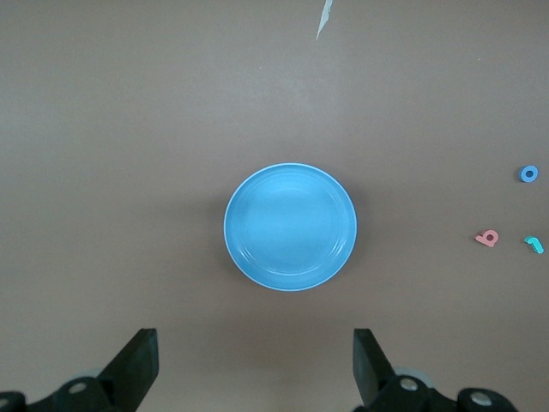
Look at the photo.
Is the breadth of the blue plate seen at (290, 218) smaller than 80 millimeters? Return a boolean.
false
